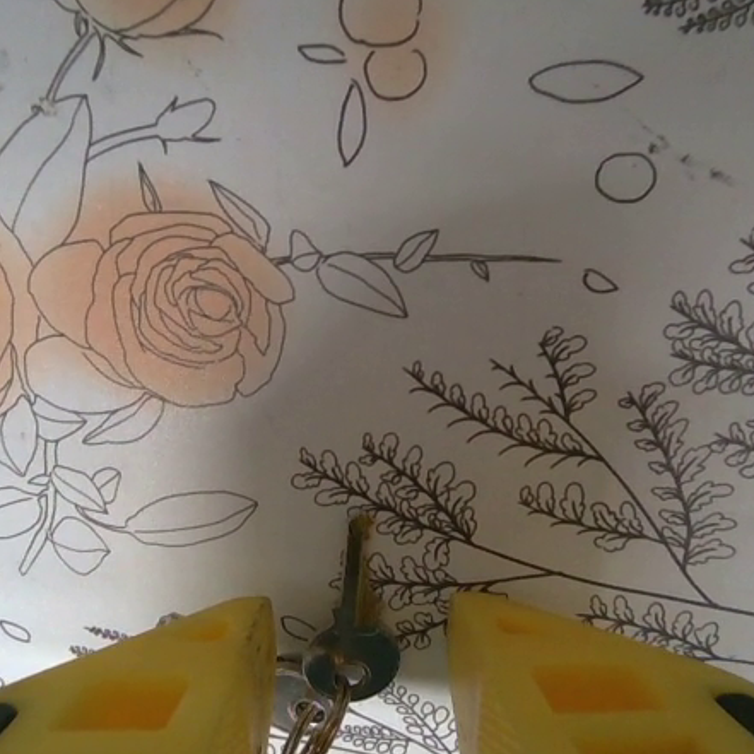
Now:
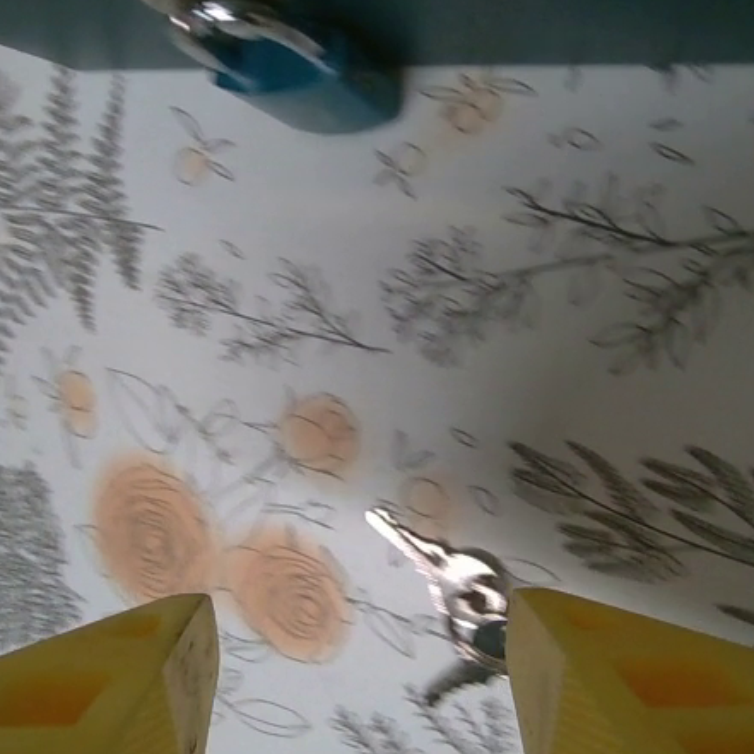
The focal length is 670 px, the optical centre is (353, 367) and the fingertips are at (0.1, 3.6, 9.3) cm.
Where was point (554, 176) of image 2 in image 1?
out of view
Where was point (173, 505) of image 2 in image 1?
out of view
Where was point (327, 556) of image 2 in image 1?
[223, 197]
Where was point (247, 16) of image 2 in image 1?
out of view
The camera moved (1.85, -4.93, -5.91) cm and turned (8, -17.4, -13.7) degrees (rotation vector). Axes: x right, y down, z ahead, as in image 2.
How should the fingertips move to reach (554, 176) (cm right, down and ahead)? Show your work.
Match in image 1: out of view, so can't triangulate
Depth ~ 11.2 cm
Right of the camera = (x - centre x) * depth / focal length = (554 - 353) * 11.2 / 670 = 3.4 cm
Down from the camera = (y - centre y) * depth / focal length = (176 - 367) * 11.2 / 670 = -3.2 cm
Offset = (right, down, depth) - fingertips = (3.4, -3.2, 11.2) - (0.1, 3.6, 9.3) = (3.3, -6.8, 1.9) cm
Is that point where the fingertips would close? no
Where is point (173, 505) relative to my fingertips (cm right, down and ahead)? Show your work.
Match in image 1: out of view, so can't triangulate
Depth ~ 16.1 cm
Right of the camera = (x - centre x) * depth / focal length = (173 - 353) * 16.1 / 670 = -4.3 cm
Down from the camera = (y - centre y) * depth / focal length = (505 - 367) * 16.1 / 670 = 3.3 cm
Offset = (right, down, depth) - fingertips = (-4.3, 3.3, 16.1) - (0.1, 3.6, 9.3) = (-4.4, -0.3, 6.8) cm
Is that point where the fingertips would close? no
